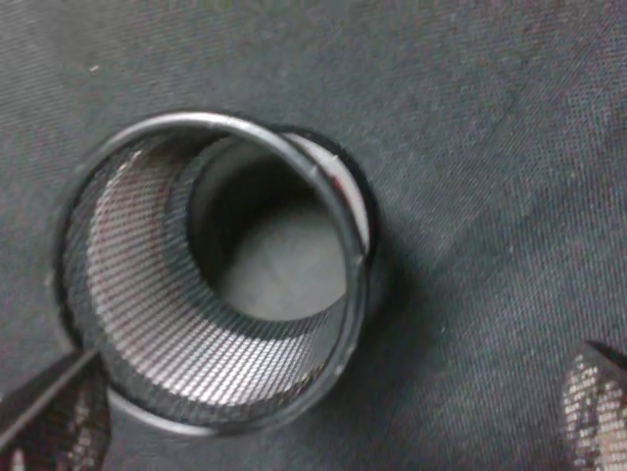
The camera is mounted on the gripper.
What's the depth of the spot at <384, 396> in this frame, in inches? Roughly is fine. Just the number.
10
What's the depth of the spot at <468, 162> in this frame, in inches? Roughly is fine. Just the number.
9
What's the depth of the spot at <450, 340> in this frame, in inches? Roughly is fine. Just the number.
10
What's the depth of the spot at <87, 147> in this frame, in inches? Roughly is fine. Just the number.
10
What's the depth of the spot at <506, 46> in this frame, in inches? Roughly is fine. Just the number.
9
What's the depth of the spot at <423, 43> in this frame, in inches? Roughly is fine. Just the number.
9
